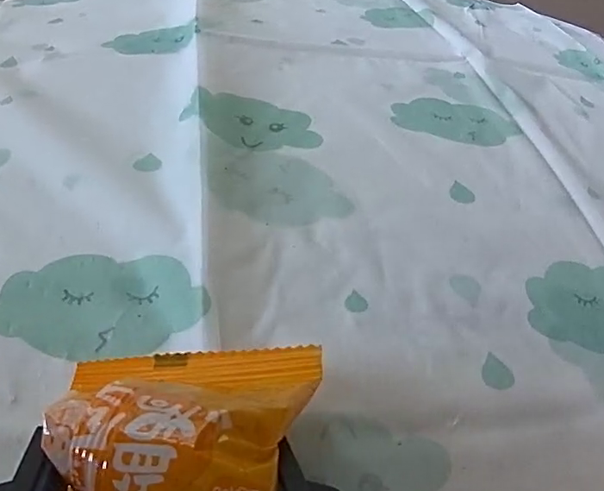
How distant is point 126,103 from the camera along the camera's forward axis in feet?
0.81

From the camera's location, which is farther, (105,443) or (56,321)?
(56,321)

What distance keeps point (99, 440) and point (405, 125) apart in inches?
8.23

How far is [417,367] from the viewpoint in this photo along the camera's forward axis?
15.2cm

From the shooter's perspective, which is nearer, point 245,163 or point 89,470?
point 89,470

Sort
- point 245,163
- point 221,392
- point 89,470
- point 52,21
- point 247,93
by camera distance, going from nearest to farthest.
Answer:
point 89,470 < point 221,392 < point 245,163 < point 247,93 < point 52,21

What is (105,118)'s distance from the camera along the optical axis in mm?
234

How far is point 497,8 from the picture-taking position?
1.446ft

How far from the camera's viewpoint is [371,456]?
13.0 cm

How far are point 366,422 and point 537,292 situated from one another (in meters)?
0.09

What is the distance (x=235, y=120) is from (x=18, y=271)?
0.12m

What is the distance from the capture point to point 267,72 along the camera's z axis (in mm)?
280

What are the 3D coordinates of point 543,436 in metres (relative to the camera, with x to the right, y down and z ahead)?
(0.075, 0.052, 0.140)

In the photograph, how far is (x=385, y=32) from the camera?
345 mm

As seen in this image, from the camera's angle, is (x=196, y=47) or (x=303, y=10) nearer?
(x=196, y=47)

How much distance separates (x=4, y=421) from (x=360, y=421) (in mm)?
98

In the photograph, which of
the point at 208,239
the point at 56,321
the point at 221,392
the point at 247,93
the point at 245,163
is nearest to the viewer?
the point at 221,392

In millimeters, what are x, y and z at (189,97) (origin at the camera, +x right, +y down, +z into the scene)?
(-50, -70, 240)

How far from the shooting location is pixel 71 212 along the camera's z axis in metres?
0.18

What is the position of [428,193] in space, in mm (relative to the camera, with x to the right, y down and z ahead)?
(53, -21, 214)

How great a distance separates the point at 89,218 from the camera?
18.2cm

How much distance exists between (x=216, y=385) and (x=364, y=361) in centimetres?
5.0

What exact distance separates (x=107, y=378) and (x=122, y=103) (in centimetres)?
16.7
